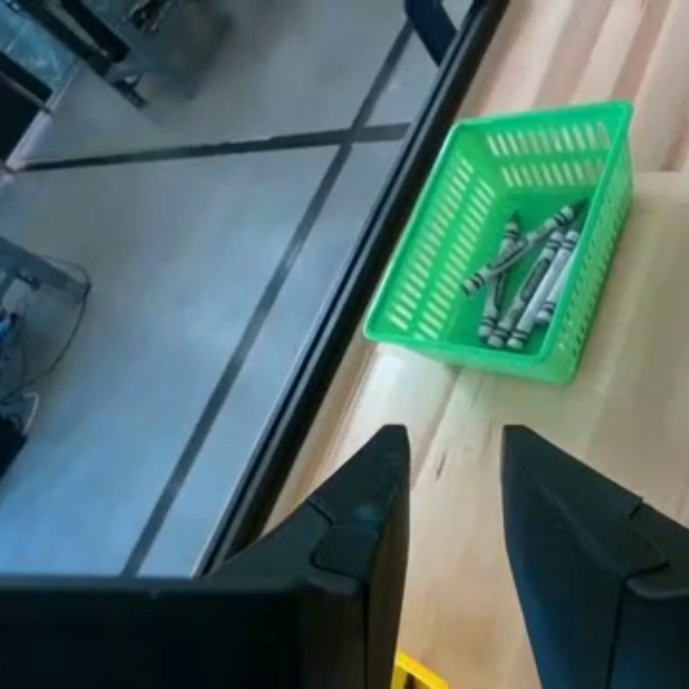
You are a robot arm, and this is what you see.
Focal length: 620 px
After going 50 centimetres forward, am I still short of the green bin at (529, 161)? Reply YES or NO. NO
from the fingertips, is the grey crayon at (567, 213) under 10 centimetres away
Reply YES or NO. NO
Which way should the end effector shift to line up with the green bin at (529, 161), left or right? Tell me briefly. Right, that's it.
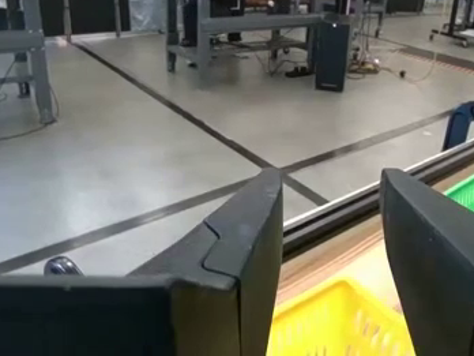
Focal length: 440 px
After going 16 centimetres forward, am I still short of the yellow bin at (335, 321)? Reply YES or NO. NO
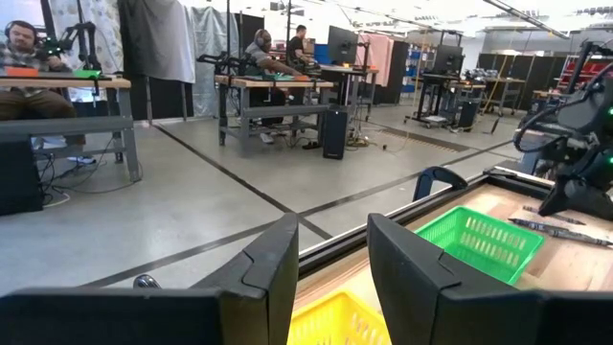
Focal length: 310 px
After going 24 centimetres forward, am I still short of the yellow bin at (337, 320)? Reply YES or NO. NO
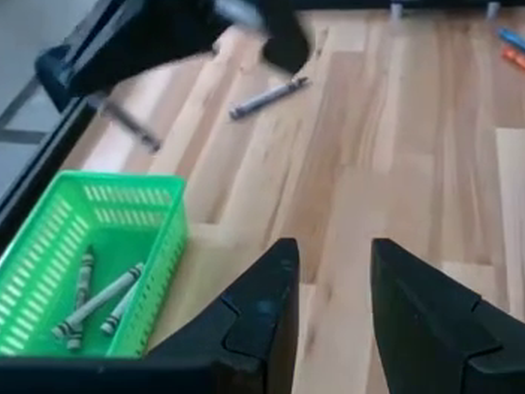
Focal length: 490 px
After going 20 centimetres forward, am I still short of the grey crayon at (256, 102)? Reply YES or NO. YES
